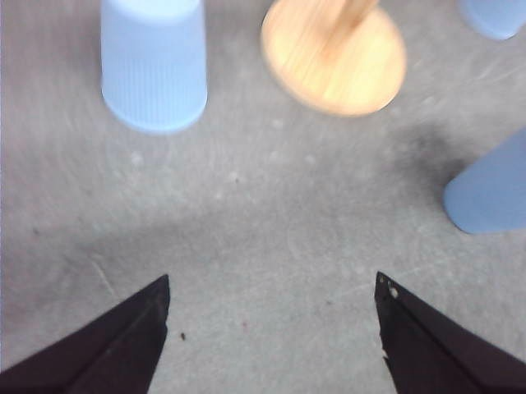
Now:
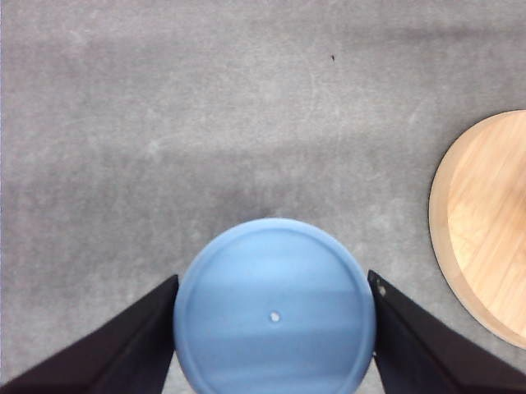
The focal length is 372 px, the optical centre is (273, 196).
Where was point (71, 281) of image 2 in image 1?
[16, 76]
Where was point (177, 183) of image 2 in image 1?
[88, 20]
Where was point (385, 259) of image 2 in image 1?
[237, 65]
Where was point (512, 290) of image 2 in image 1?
[314, 74]
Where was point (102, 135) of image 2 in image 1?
out of view
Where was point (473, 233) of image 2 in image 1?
[288, 45]
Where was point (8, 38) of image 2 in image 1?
out of view
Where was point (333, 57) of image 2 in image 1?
out of view
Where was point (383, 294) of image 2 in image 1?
on the gripper
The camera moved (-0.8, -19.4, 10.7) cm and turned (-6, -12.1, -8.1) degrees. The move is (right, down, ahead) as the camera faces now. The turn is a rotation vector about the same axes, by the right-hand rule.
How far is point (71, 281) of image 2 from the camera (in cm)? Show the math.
Match in image 1: (16, 76)
Lens distortion: small
With the camera's turn undone = (16, 76) rotated by (6, 12.1, 8.1) degrees = (130, 19)
Disparity in y = 19 - 281 = -262 px
Pixels from centre = 19 - 196 = -177 px
Depth = (focal length * move down - pixels from centre * move ahead) / disparity = (372 * (-19.4) - (-177) * 10.7) / (-262) = (-7216.8 - (-1893.9)) / (-262) = -5322.9 / (-262) = 20.3 cm
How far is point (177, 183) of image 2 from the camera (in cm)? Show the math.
Match in image 1: (88, 20)
Lens distortion: small
With the camera's turn undone = (88, 20) rotated by (6, 12.1, 8.1) degrees = (198, -34)
Disparity in y = -34 - 183 = -217 px
Pixels from centre = -34 - 196 = -230 px
Depth = (focal length * move down - pixels from centre * move ahead) / disparity = (372 * (-19.4) - (-230) * 10.7) / (-217) = (-7216.8 - (-2461)) / (-217) = -4755.8 / (-217) = 21.9 cm
